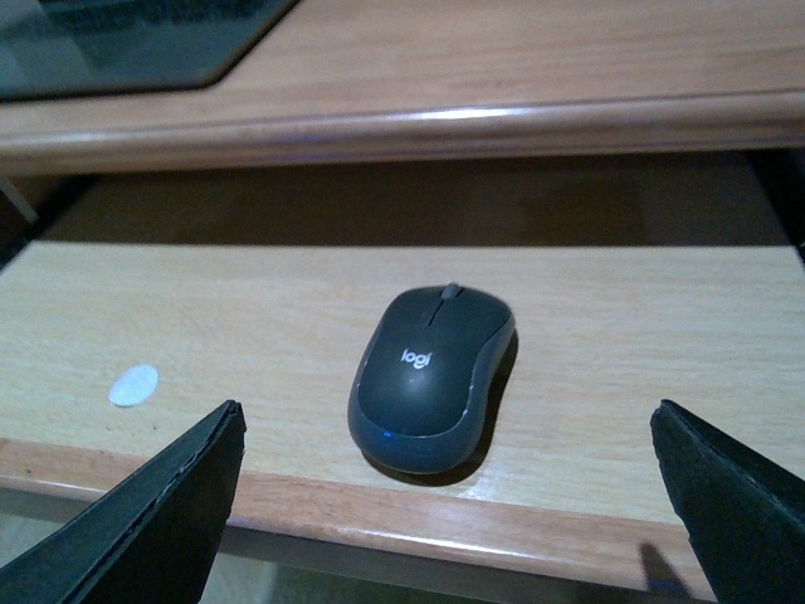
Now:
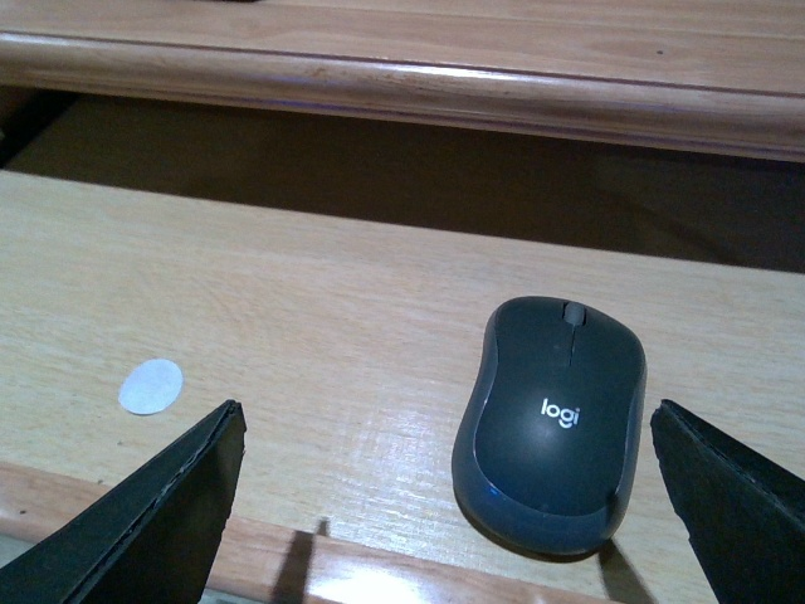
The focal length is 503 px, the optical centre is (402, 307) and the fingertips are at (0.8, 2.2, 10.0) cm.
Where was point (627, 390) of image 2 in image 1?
[479, 339]
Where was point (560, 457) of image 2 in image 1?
[416, 392]
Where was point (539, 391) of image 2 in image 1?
[403, 345]
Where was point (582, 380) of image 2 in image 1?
[437, 333]
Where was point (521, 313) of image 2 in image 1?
[404, 297]
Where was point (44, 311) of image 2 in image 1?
[59, 340]
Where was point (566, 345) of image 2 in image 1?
[431, 311]
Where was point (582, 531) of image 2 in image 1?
[439, 447]
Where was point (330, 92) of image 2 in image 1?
[257, 148]
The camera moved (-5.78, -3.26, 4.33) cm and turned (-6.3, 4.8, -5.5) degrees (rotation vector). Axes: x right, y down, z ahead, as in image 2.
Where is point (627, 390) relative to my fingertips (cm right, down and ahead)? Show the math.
In image 1: (479, 339)
Lens distortion: small
Without the rotation = (479, 339) rotated by (6.3, -4.8, 5.5) degrees = (436, 289)
Disparity in x = 436 - 627 = -191 px
Pixels from centre = 436 - 402 = 34 px
Depth = (focal length × move right - pixels from centre × move ahead) / disparity = (503 × (-5.78) - 34 × 4.33) / (-191) = (-2907.34 - 147.22) / (-191) = -3054.56 / (-191) = 16.0 cm
Right of the camera = (x - centre x) × depth / focal length = (627 - 402) × 16.0 / 503 = 7.2 cm
Down from the camera = (y - centre y) × depth / focal length = (390 - 307) × 16.0 / 503 = 2.6 cm
From the fingertips = (right, down, depth) - fingertips = (7.2, 2.6, 16.0) - (0.8, 2.2, 10.0) = (6.4, 0.4, 6.0) cm
Between the fingers? no
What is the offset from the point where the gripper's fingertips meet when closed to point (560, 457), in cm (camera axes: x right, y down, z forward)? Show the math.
In image 1: (416, 392)
Lens distortion: small
Without the rotation = (416, 392) rotated by (6.3, -4.8, 5.5) degrees = (368, 335)
Disparity in x = 368 - 560 = -192 px
Pixels from centre = 368 - 402 = -34 px
Depth = (focal length × move right - pixels from centre × move ahead) / disparity = (503 × (-5.78) - (-34) × 4.33) / (-192) = (-2907.34 - (-147.22)) / (-192) = -2760.12 / (-192) = 14.4 cm
Right of the camera = (x - centre x) × depth / focal length = (560 - 402) × 14.4 / 503 = 4.5 cm
Down from the camera = (y - centre y) × depth / focal length = (457 - 307) × 14.4 / 503 = 4.3 cm
From the fingertips = (right, down, depth) - fingertips = (4.5, 4.3, 14.4) - (0.8, 2.2, 10.0) = (3.7, 2.1, 4.4) cm
Between the fingers? no
